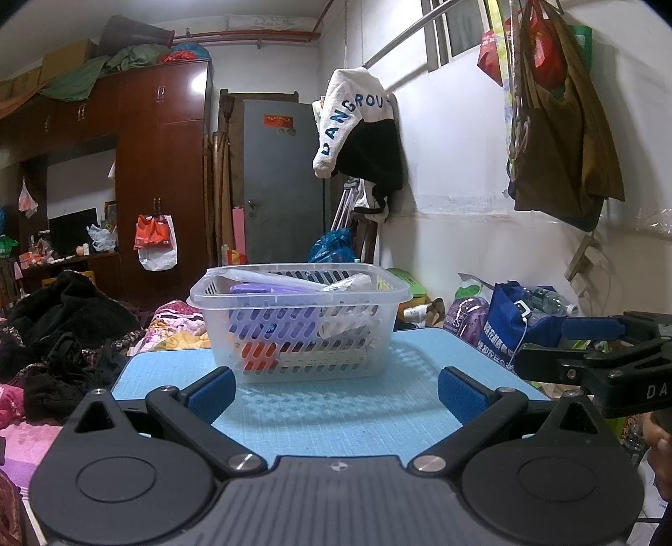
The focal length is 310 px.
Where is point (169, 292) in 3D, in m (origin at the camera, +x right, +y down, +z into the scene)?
(-1.392, -0.046, 2.363)

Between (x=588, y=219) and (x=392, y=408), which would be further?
(x=588, y=219)

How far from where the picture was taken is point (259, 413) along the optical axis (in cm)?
35.0

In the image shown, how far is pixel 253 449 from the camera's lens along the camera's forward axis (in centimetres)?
28.9

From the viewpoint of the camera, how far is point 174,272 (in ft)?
7.66

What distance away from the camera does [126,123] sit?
185.1 cm

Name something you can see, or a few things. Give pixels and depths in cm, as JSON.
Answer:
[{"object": "blue mat", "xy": [336, 412], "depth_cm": 35.7}]

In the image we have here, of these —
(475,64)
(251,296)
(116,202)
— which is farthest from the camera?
(116,202)

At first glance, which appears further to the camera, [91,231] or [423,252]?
[91,231]

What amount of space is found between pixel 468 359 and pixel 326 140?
1.20 metres

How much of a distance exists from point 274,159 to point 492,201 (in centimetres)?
220.7

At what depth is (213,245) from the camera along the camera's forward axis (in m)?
2.56

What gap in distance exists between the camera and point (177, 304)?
1.35 m

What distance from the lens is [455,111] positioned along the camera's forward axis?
41.97 inches

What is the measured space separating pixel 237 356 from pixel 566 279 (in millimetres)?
870

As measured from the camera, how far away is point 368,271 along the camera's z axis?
546mm

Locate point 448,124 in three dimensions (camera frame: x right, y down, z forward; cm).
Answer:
(47.6, -73.6, 112.4)

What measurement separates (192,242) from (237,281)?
218.7 cm
